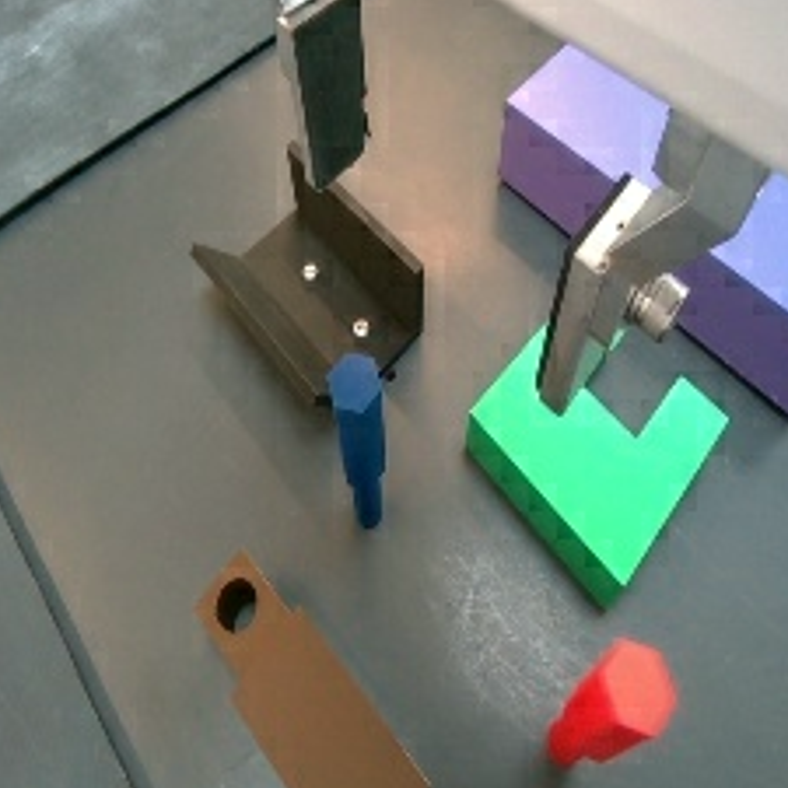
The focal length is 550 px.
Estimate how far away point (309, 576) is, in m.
0.288
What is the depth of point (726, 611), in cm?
27.9
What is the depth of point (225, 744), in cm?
25.4
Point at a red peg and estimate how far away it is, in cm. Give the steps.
Location: (628, 695)
Endpoints: (579, 684), (645, 737)
Size in pixels = sqrt((645 - 579)^2 + (737 - 684)^2) = 85 px
Physical size: about 2.8 cm
Depth = focal length * physical size / size in pixels = 550 * 2.8 / 85 = 18.1 cm
